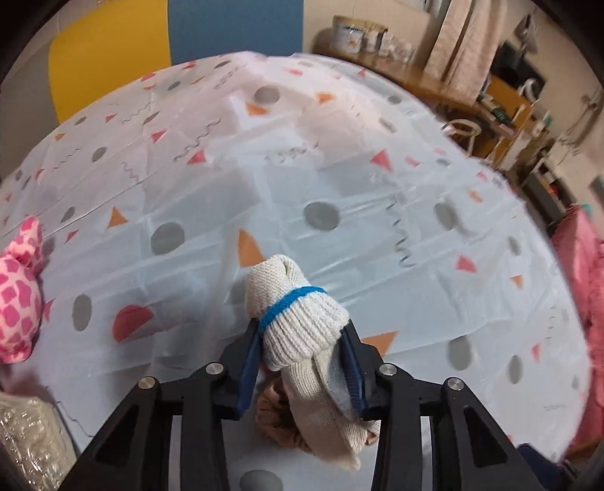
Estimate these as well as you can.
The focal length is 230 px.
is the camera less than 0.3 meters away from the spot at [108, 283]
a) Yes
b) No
a) Yes
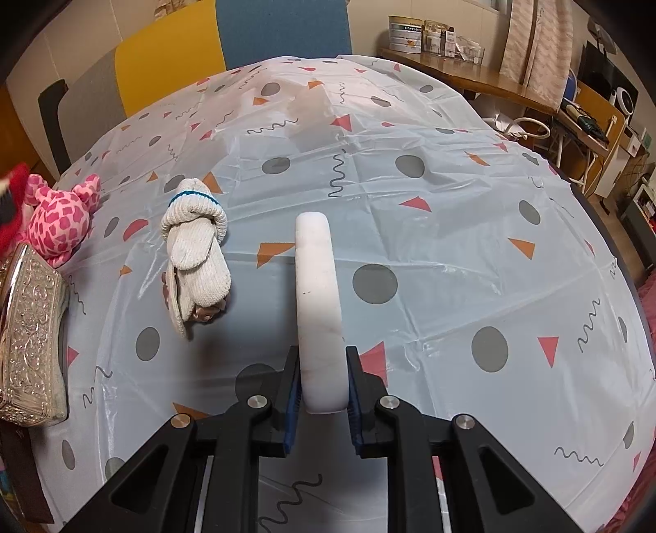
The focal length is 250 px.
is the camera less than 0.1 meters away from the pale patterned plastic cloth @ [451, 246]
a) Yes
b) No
b) No
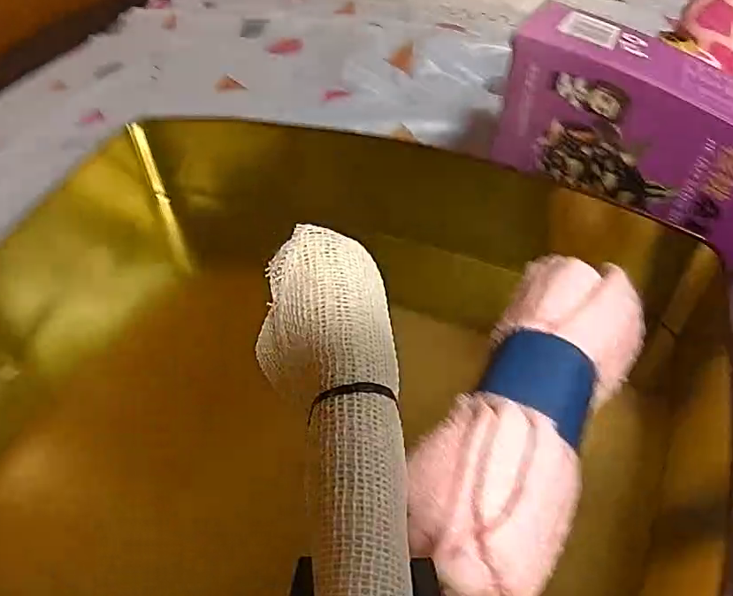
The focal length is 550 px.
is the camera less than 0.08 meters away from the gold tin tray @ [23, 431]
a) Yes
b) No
b) No
